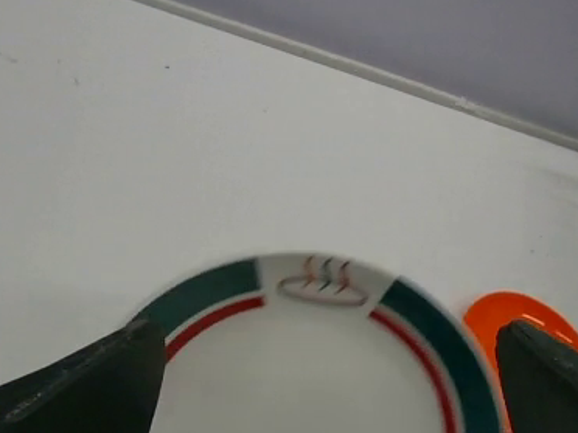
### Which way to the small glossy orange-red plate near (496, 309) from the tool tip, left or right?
Right

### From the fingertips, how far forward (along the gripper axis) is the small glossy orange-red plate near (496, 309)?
23.5 cm

